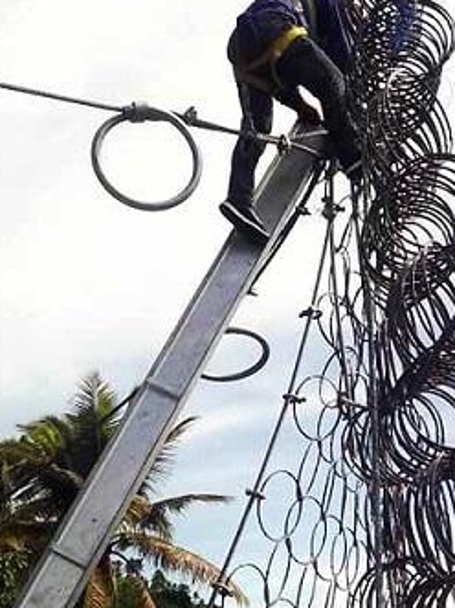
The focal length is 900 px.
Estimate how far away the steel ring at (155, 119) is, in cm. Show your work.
Edges: (89, 158), (201, 158)
Actual size ≈ 30.7 cm
Size in pixels = 201 − 89 = 112 px
Depth = focal length × actual size ÷ size in pixels = 900 × 30.7 ÷ 112 = 246.7 cm
